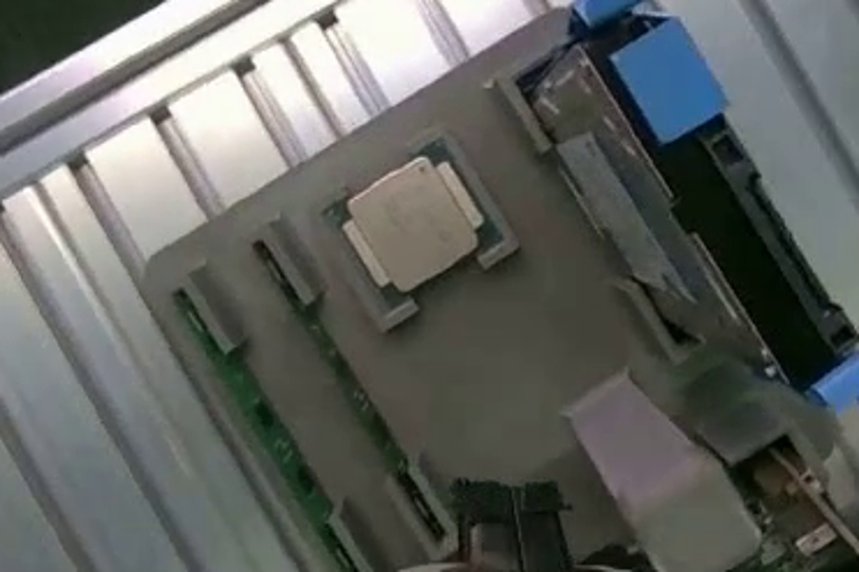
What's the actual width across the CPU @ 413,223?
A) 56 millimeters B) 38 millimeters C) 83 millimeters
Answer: B) 38 millimeters
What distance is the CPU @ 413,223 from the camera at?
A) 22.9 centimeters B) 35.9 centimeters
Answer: B) 35.9 centimeters
